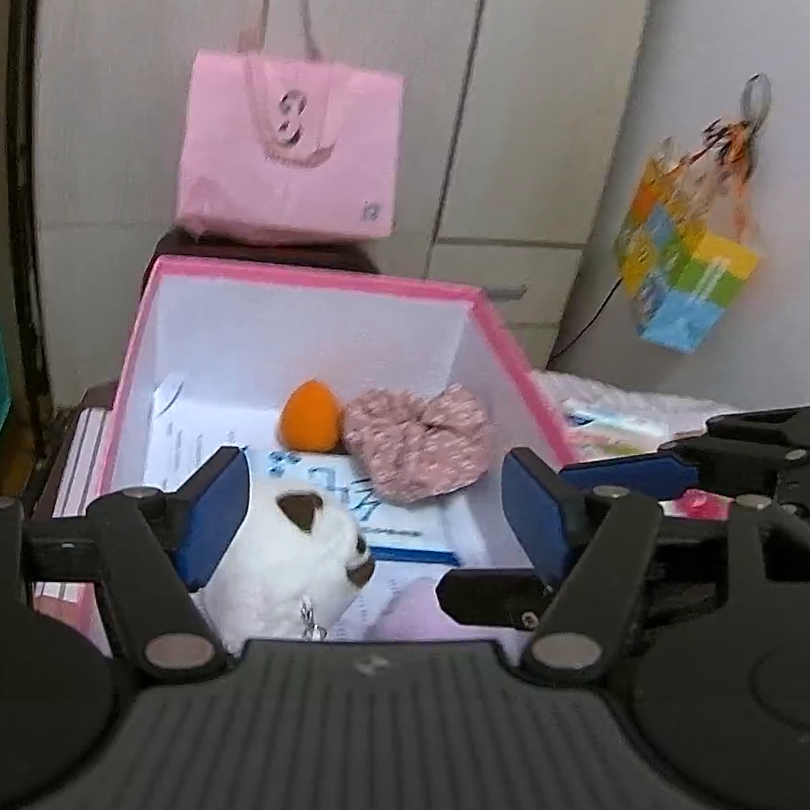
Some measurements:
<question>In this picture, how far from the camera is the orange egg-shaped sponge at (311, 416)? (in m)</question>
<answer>0.39 m</answer>
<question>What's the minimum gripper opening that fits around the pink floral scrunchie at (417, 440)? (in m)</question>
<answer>0.08 m</answer>
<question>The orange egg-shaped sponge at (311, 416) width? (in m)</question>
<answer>0.04 m</answer>
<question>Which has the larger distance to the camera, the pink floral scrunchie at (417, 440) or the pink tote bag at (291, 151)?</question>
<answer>the pink tote bag</answer>
